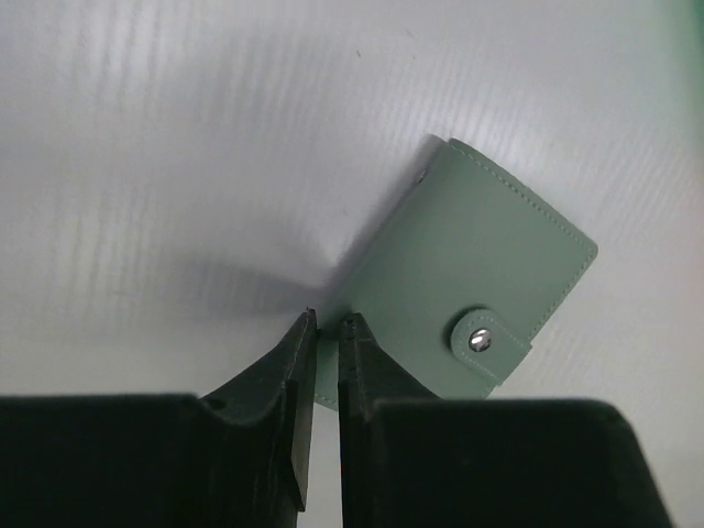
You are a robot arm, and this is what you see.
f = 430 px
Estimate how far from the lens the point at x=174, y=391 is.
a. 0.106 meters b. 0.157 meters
b
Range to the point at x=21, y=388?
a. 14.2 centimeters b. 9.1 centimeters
a
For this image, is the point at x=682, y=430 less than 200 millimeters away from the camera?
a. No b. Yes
a
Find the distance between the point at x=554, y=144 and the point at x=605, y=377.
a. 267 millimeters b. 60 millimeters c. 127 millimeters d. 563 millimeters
c
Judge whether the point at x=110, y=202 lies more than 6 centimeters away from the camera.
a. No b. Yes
b
